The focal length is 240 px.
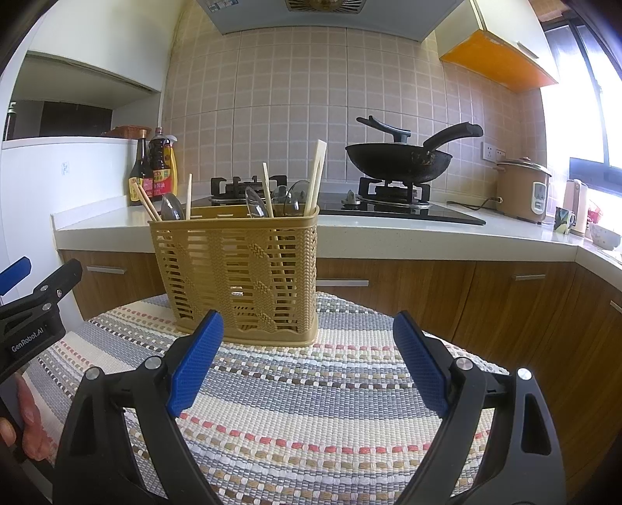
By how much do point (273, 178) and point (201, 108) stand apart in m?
0.56

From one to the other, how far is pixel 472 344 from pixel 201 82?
1.32 metres

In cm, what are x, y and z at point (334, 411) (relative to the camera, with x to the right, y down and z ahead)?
(2.1, 13.8, 17.4)

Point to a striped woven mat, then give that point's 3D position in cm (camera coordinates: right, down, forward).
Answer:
(311, 396), at (0.2, 13.2, 19.1)

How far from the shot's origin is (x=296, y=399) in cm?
18.8

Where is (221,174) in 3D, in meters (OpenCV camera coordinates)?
(-0.362, -0.322, 0.893)

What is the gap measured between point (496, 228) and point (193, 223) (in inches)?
22.52

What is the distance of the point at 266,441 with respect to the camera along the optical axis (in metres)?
0.14

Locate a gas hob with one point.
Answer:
(389, 210)

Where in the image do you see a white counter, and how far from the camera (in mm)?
[389,237], 348 mm

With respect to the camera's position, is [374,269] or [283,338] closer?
[283,338]

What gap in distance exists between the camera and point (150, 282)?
40.1 centimetres

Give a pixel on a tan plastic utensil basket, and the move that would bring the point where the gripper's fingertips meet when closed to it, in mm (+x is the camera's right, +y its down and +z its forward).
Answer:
(241, 272), offset (-68, -18, 98)

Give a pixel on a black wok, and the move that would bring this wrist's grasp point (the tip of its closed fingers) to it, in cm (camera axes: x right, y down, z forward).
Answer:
(397, 159), offset (20.7, -25.9, 38.5)

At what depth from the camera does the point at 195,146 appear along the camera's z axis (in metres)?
0.85

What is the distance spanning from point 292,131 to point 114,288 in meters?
0.80

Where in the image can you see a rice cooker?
[523,190]

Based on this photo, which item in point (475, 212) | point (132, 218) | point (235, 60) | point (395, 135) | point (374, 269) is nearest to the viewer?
point (374, 269)

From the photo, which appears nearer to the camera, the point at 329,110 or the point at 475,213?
the point at 475,213

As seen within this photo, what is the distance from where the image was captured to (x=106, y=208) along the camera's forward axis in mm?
569

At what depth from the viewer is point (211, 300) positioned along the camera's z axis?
24.4 centimetres

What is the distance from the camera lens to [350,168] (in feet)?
2.90

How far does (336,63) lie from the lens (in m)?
0.74
